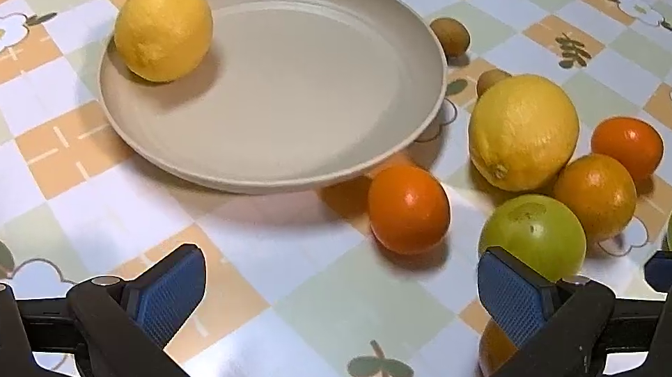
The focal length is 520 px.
<question>If the wrist camera were aimed at the yellow lemon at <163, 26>, which way should it pan to aim at the orange at <407, 202>, left or right?</question>
<answer>Right</answer>
<question>Taking error as where the robot ended minus where it should be, in image x increasing rightward: if it should be at the yellow lemon but ended at the orange at <407, 202>, is the error positive or negative?</question>
<answer>Positive</answer>
